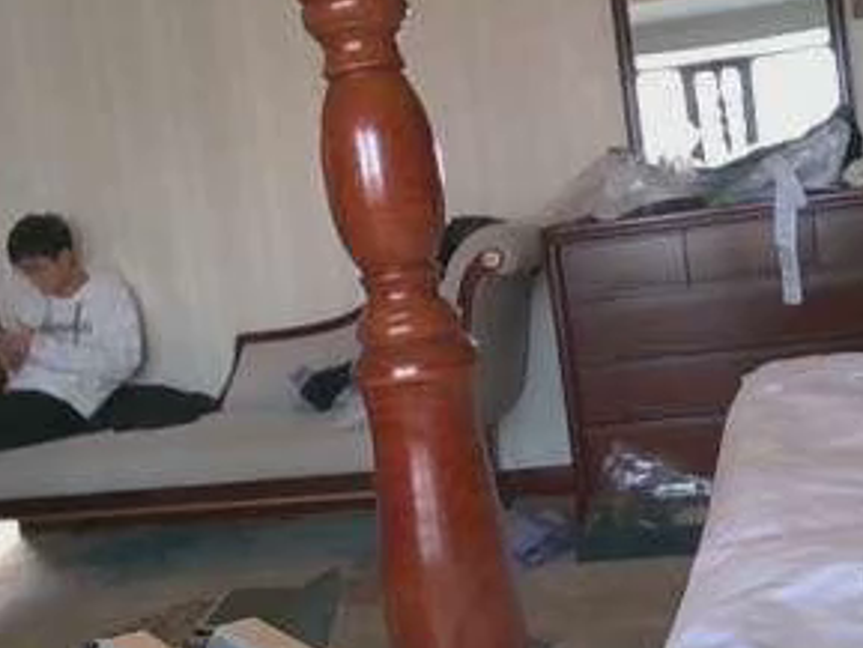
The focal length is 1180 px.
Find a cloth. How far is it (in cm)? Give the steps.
Position in the image: (88, 341)
Edges: (34, 337), (141, 350)
Size in pixels = √((141 − 34)² + (350 − 337)²) = 108 px
Actual size ≈ 34.7 cm
Distance = focal length × actual size ÷ size in pixels = 1180 × 34.7 ÷ 108 = 379.1 cm
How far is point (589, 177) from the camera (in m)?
3.458
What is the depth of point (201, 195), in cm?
411.5
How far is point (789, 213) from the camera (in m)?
3.201
